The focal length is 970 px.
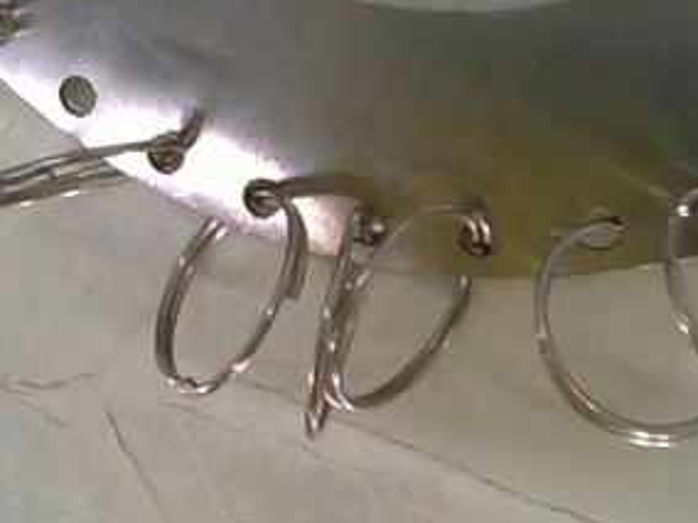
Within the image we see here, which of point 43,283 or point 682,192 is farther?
point 43,283

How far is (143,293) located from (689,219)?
2.37 inches

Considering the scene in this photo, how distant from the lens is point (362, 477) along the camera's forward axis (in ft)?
0.383

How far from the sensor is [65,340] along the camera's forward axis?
0.388ft

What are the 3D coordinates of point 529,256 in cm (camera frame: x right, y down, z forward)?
(1.8, -0.1, 10.0)

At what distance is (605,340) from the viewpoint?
0.103 meters

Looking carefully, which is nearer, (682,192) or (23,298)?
(682,192)

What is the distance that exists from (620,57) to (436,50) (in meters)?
0.017

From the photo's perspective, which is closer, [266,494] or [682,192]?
[682,192]

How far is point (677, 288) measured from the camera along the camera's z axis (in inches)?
3.89

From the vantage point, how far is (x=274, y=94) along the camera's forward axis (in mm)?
99

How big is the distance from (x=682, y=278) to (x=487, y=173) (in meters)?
0.022

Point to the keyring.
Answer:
(293, 251)

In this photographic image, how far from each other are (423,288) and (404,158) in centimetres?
1.5

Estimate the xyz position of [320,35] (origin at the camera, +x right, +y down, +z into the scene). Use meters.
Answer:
(-0.003, -0.023, 0.096)

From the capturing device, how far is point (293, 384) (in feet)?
0.373

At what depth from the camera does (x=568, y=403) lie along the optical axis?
0.350 ft

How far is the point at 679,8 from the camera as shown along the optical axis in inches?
3.45
